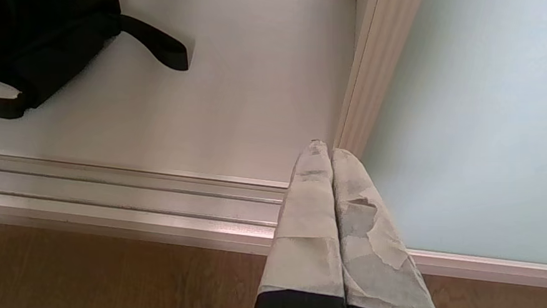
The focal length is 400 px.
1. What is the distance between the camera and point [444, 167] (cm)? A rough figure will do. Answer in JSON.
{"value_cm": 37}
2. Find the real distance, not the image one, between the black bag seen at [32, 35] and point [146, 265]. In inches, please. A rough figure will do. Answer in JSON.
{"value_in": 17}
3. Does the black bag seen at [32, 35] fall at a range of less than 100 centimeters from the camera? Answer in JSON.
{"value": true}
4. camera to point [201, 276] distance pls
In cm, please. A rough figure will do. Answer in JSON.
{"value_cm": 68}
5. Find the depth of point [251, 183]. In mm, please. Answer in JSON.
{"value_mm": 683}
